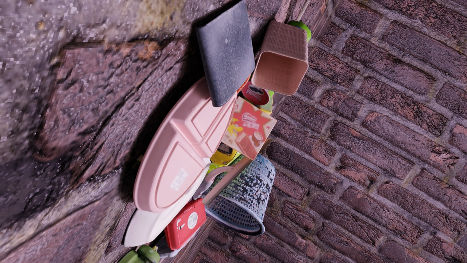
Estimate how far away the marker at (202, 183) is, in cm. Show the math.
Edges: (208, 158), (195, 199)
Real span across the line of sight ≈ 10.8 cm
Apparent span = sqrt((208 - 195)^2 + (199 - 158)^2) = 43 px
Focal length ≈ 330 px
Depth = focal length * real span / apparent span = 330 * 10.8 / 43 = 82.9 cm
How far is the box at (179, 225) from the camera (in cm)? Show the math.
Edges: (204, 205), (159, 256)
Real span across the line of sight ≈ 17.4 cm
Apparent span = sqrt((204 - 159)^2 + (256 - 205)^2) = 68 px
Depth = focal length * real span / apparent span = 330 * 17.4 / 68 = 84.4 cm
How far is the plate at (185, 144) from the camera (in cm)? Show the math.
Edges: (206, 80), (137, 208)
Real span across the line of sight ≈ 21.0 cm
Apparent span = sqrt((206 - 137)^2 + (208 - 80)^2) = 145 px
Depth = focal length * real span / apparent span = 330 * 21.0 / 145 = 47.8 cm
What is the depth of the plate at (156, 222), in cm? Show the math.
Edges: (124, 245), (209, 160)
Real span across the line of sight ≈ 23.3 cm
Apparent span = sqrt((209 - 124)^2 + (245 - 160)^2) = 120 px
Depth = focal length * real span / apparent span = 330 * 23.3 / 120 = 64.1 cm
